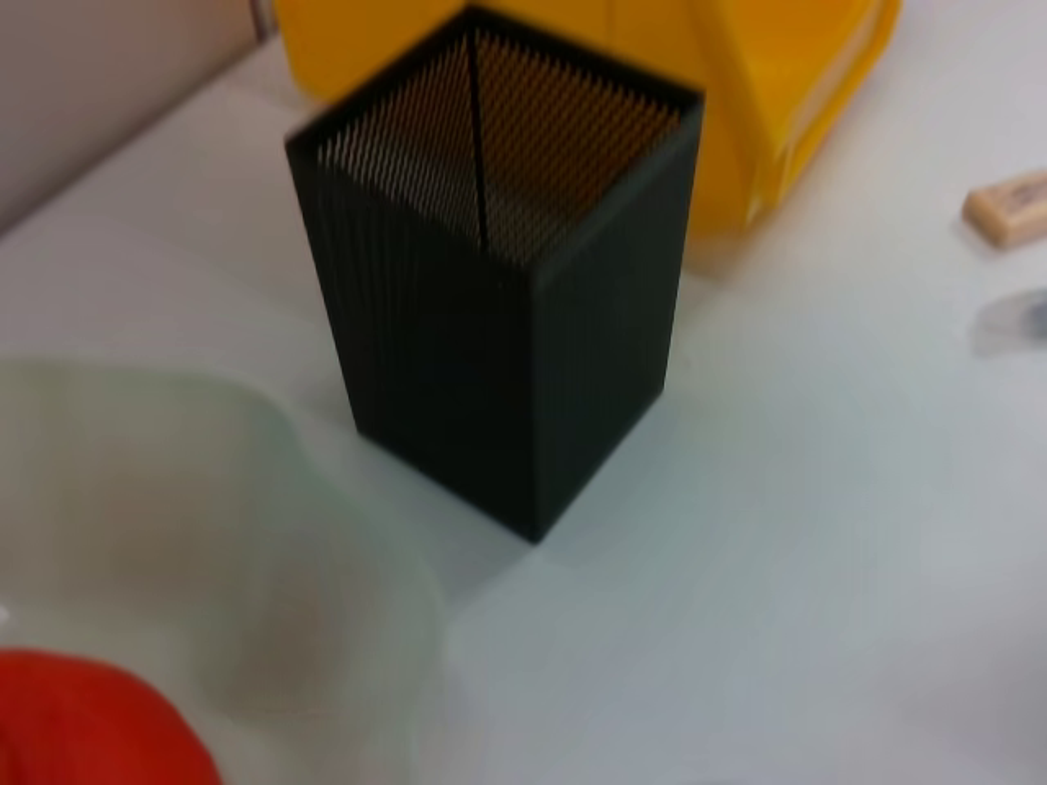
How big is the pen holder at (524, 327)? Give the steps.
True span ~ 12.8 cm
Edge pixels: (398, 455), (565, 39)
Apparent span = sqrt((565 - 398)**2 + (455 - 39)**2) = 448 px
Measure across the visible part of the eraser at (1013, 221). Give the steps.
True span ~ 2.4 cm
Edge pixels: (1001, 182), (1020, 245)
Apparent span = sqrt((1020 - 1001)**2 + (245 - 182)**2) = 66 px
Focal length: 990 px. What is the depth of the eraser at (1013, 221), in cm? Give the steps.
Distance = focal length * true span / apparent span = 990 * 2.4 / 66 = 36.0 cm
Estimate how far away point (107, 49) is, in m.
0.38
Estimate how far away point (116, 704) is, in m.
0.22
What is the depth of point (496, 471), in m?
0.27
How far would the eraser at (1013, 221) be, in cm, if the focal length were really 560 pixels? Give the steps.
Distance = focal length * true span / apparent span = 560 * 2.4 / 66 = 20.4 cm
